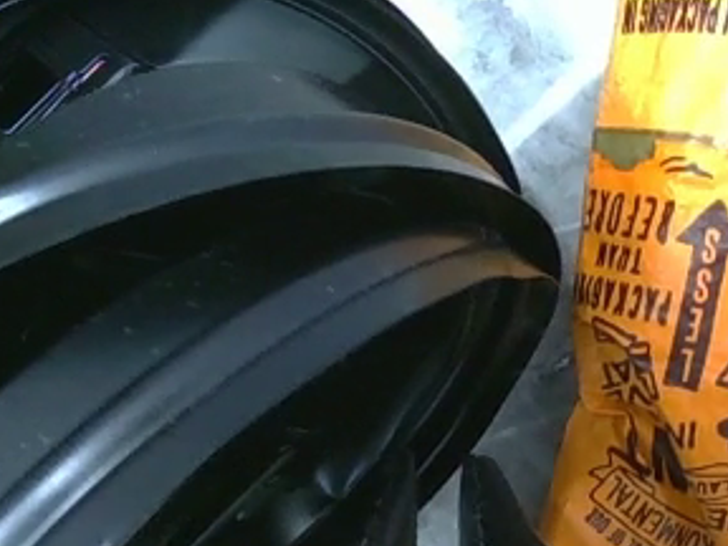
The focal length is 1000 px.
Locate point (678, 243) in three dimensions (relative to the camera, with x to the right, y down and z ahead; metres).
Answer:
(0.041, -0.004, 0.126)

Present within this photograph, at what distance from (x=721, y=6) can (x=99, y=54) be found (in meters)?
0.079

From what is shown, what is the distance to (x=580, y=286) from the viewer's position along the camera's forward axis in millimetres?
138

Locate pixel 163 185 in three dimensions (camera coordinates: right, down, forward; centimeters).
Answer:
(-1.7, -0.8, 9.1)

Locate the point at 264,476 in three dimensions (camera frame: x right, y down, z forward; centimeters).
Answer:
(-1.2, 2.5, 12.1)

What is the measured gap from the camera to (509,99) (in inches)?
6.46

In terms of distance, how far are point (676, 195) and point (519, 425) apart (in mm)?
58

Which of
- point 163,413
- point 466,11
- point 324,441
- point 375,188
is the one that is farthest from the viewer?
point 466,11

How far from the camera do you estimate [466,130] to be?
129 mm

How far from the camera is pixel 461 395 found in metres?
0.144

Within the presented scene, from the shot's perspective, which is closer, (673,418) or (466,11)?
(673,418)

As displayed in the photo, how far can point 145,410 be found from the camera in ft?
0.277

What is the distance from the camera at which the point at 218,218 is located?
0.100 m

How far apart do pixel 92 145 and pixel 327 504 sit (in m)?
0.056

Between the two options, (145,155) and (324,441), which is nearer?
(145,155)

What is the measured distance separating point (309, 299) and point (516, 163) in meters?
0.081

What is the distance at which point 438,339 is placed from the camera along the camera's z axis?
0.132 metres

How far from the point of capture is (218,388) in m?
0.086

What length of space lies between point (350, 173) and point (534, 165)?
7.1 cm

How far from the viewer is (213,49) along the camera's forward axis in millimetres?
131

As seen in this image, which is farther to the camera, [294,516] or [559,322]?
[559,322]

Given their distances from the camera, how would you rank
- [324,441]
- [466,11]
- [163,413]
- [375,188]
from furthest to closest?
[466,11], [324,441], [375,188], [163,413]

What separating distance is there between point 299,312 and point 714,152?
0.063 m
